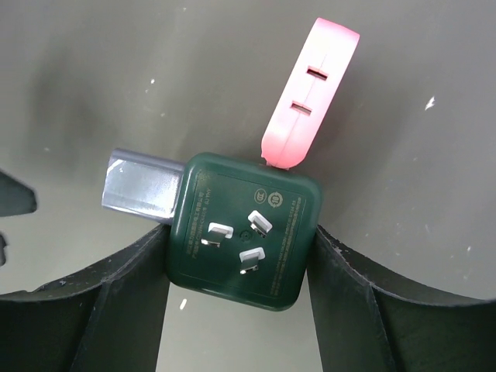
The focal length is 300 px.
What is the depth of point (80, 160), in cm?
20.3
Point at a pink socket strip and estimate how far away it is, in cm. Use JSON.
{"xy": [329, 46], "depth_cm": 10.8}
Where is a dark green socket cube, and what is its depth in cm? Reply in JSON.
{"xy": [222, 189], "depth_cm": 11.8}
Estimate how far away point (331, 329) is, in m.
0.103
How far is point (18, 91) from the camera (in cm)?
20.8
